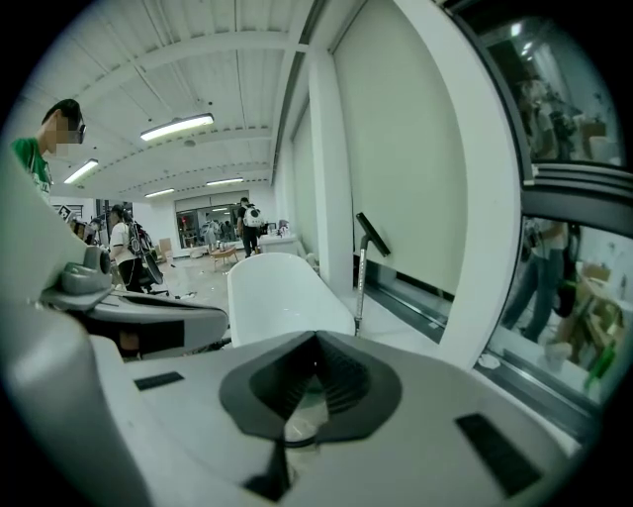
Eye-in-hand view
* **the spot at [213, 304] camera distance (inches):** 71.2
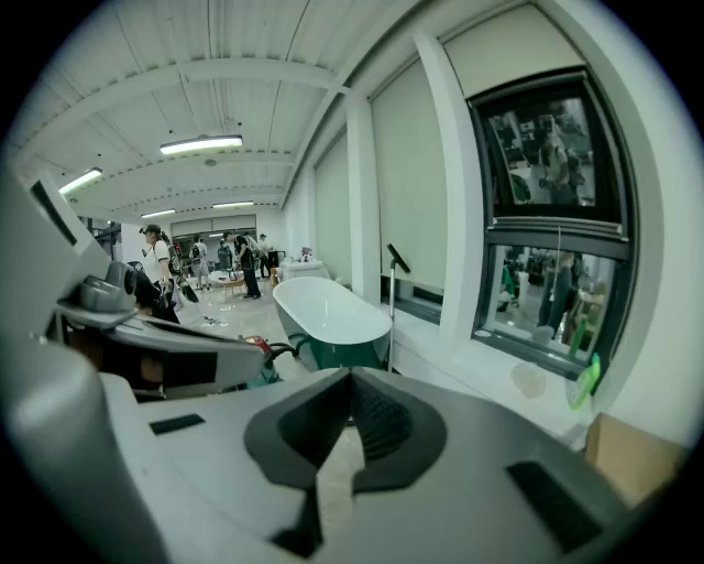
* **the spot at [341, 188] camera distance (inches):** 73.6
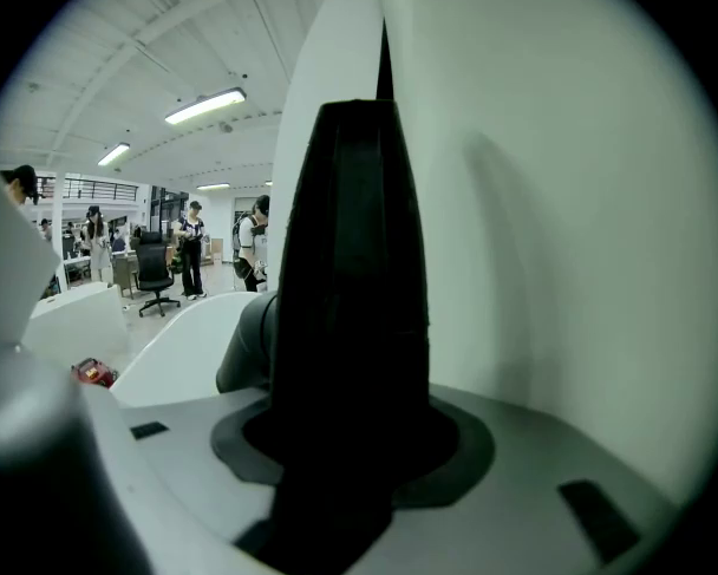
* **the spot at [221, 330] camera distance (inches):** 34.0
